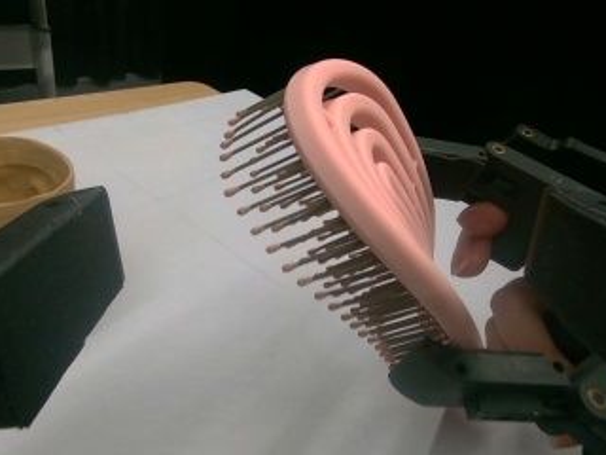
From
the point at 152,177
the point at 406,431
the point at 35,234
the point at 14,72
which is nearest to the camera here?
the point at 35,234

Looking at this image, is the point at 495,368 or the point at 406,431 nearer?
the point at 495,368

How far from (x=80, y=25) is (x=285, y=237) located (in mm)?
2058

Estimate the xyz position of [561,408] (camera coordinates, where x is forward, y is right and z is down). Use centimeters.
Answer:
(10.3, 6.5, 4.6)

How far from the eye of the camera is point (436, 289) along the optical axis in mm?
82

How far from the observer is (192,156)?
41.0cm

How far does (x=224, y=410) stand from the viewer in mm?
213

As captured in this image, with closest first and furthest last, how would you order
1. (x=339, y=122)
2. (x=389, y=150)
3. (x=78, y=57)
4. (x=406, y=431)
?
(x=339, y=122) < (x=389, y=150) < (x=406, y=431) < (x=78, y=57)

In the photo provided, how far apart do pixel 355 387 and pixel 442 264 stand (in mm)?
167

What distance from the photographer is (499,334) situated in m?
0.185

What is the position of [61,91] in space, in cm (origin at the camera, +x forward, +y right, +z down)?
(196.4, -116.6, -65.5)

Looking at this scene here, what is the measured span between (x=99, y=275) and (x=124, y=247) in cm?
22.5

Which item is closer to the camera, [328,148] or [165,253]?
[328,148]

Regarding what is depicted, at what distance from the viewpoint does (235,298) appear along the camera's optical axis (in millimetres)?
277

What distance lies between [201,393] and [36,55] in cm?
167.3

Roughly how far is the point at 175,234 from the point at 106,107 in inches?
10.30

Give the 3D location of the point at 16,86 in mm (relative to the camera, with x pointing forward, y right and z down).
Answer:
(1798, -1271, -626)

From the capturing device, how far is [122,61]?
7.006 ft

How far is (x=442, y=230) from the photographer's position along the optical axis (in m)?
0.416

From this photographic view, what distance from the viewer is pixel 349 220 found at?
77 millimetres

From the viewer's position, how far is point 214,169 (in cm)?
40.2

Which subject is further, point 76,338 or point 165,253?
point 165,253

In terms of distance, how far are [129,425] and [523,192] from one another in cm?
20.1
